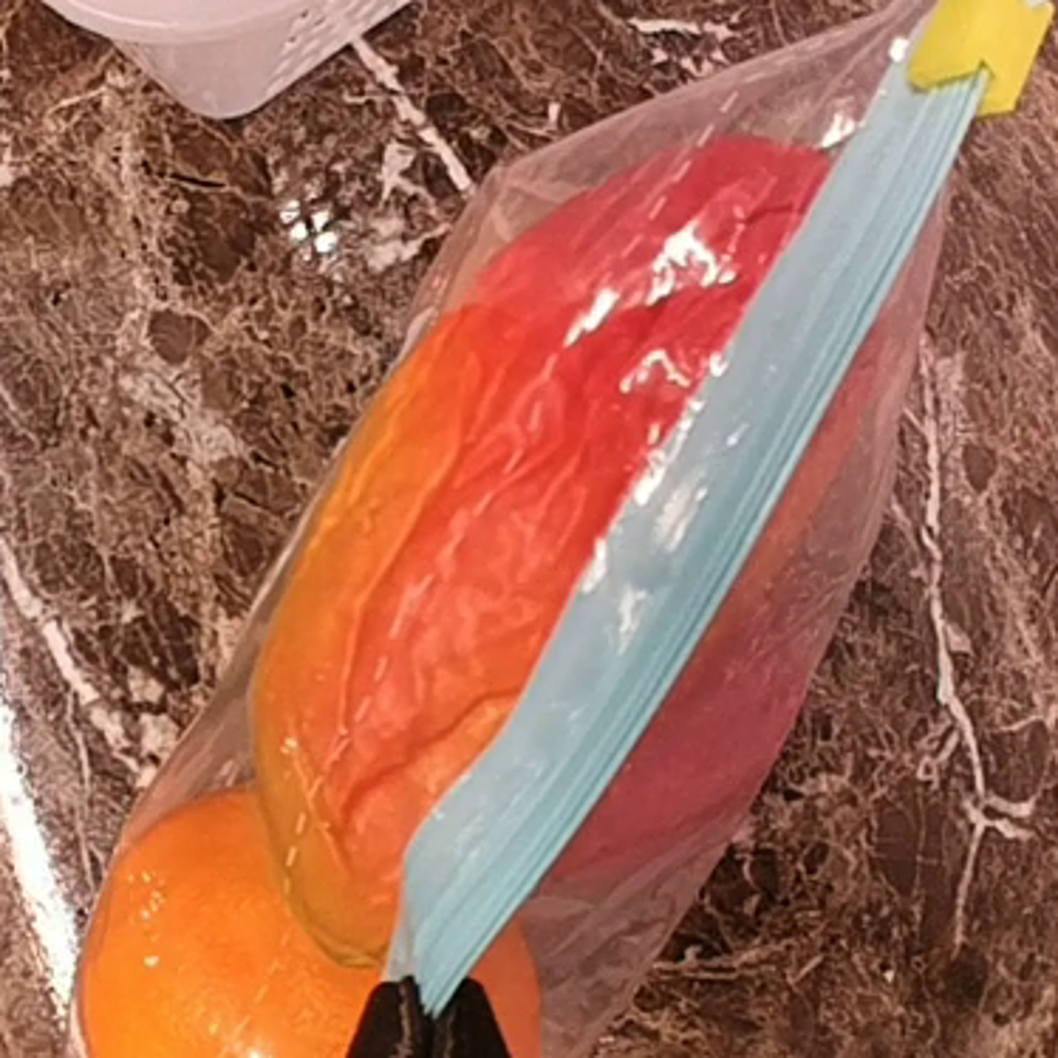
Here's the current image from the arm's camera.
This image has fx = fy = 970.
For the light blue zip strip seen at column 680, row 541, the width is 1.1 cm.
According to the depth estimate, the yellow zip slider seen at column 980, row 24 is 6.7 cm from the camera.
